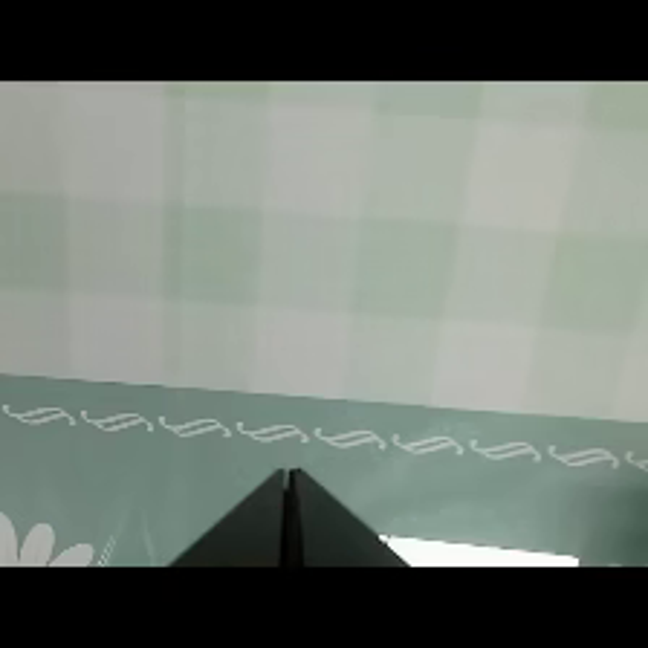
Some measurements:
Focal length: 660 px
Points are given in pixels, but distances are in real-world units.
Going straight from the point at (27, 264) to the point at (198, 125) covers 9.7 cm.
The camera is separated from the point at (351, 383) by 30.9 cm.
The z-distance from the camera to the point at (559, 261) is 28.9 cm.
The camera's distance to the point at (27, 264) comes out to 29.2 cm.
Out of the point at (198, 125) and the point at (354, 461), the one further from the camera is the point at (354, 461).
